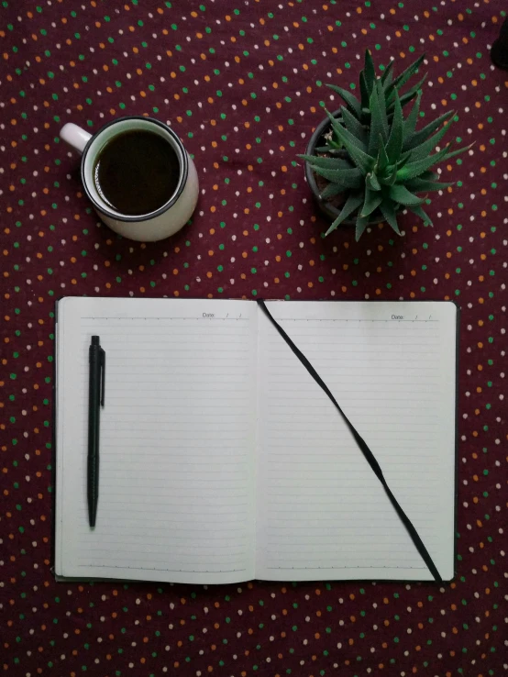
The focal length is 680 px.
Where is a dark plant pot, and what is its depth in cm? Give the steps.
Position in the image: (313, 183)
Endpoints: (315, 127), (343, 225)
Apparent size = √((343 - 315)² + (225 - 127)²) = 102 px
Actual size ≈ 7.0 cm
Depth = focal length × actual size / apparent size = 680 × 7.0 / 102 = 46.7 cm
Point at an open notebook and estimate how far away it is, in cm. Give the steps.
Position in the image: (256, 440)
Endpoints: (58, 446), (454, 435)
Apparent size = √((454 - 58)² + (446 - 435)²) = 396 px
Actual size ≈ 29.7 cm
Depth = focal length × actual size / apparent size = 680 × 29.7 / 396 = 51.0 cm
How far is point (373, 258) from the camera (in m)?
0.51
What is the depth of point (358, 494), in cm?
50.9
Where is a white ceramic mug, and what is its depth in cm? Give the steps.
Position in the image: (149, 220)
Endpoints: (71, 123), (182, 226)
Apparent size = √((182 - 71)² + (226 - 123)²) = 151 px
Actual size ≈ 10.4 cm
Depth = focal length × actual size / apparent size = 680 × 10.4 / 151 = 46.8 cm
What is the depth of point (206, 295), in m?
0.51
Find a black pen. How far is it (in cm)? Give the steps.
Position in the image: (94, 424)
Endpoints: (91, 525), (96, 336)
Apparent size = √((96 - 91)² + (525 - 336)²) = 189 px
Actual size ≈ 14.0 cm
Depth = focal length × actual size / apparent size = 680 × 14.0 / 189 = 50.4 cm
